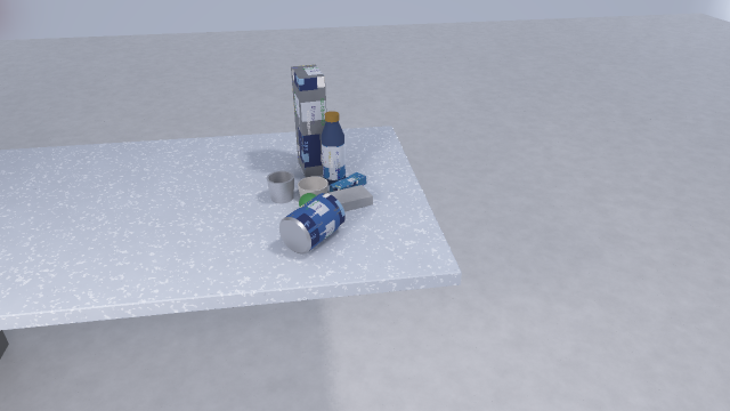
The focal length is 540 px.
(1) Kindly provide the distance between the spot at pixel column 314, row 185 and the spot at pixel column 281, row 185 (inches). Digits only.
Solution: 3.7
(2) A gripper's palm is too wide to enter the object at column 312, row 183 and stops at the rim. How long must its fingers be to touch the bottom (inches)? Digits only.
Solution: 1.1
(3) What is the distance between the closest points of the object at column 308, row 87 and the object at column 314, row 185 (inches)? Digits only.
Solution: 1.9
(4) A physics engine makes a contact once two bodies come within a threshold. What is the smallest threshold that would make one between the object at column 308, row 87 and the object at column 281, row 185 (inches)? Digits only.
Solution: 2.5
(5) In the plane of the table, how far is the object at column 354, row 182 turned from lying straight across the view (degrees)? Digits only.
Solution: 46
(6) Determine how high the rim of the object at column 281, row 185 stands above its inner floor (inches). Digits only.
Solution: 1.7
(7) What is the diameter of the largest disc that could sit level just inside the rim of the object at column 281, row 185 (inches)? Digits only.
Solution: 1.9
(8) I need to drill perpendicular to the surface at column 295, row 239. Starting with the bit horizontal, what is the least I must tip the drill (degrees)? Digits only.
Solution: 0
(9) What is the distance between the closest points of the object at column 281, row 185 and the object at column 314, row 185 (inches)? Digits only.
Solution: 0.3
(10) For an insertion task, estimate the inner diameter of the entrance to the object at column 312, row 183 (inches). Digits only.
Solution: 2.4
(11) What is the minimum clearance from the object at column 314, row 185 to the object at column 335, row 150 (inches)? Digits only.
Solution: 0.9
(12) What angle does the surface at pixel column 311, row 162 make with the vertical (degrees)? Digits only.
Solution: 0
